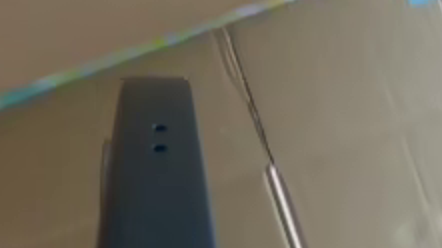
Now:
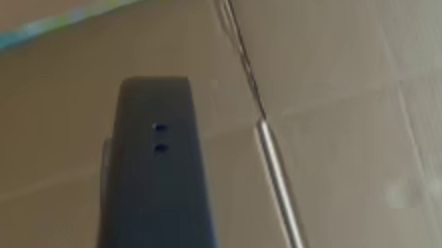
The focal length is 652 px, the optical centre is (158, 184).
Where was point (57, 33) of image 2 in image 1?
[71, 85]
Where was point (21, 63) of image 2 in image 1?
[37, 114]
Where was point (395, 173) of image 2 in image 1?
[400, 210]
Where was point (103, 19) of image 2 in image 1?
[114, 71]
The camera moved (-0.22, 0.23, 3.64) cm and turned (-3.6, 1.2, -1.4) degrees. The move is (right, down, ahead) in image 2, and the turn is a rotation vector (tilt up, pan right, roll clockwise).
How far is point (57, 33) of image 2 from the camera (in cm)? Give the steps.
Same point in image 1: (71, 85)
Lens distortion: small
With the camera's turn undone = (71, 85) rotated by (3.6, -1.2, 1.4) degrees = (59, 40)
Disparity in y = 40 - 33 = 7 px, too small to triangulate
Depth by eye ~ 93.9 cm
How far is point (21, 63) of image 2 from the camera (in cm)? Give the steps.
Same point in image 1: (37, 114)
Lens distortion: small
With the camera's turn undone = (37, 114) rotated by (3.6, -1.2, 1.4) degrees = (24, 69)
Disparity in y = 69 - 63 = 6 px, too small to triangulate
Depth by eye ~ 95.0 cm
